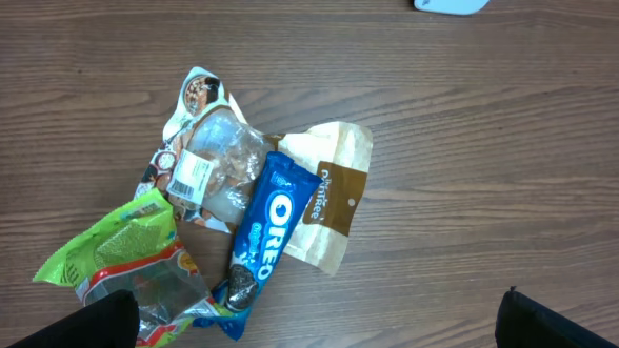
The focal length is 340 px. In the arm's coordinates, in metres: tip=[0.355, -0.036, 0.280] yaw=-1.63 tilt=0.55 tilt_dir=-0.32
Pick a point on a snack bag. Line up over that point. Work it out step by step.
Snack bag: pixel (127, 256)
Going straight down, the gripper lands at: (273, 242)
Error right in the picture ≈ -0.131 m
Error up in the picture ≈ -0.013 m
Picture right, in the arm's axes = (cos(yaw), sin(yaw)) = (cos(-1.63), sin(-1.63)) = (-0.059, -0.998)
Picture up, in the arm's axes = (-sin(yaw), cos(yaw)) = (0.998, -0.059)
Move = error right * picture right + error up * picture up = -0.131 * (-0.059, -0.998) + (-0.013) * (0.998, -0.059) = (-0.005, 0.132) m
Target = tip + move = (0.355, -0.036) + (-0.005, 0.132) = (0.350, 0.096) m
Distance to move = sqrt((-0.005)^2 + 0.132^2) = 0.132 m
Lined up before the move (within 0.02 m)? 0.132 >= 0.02, so no
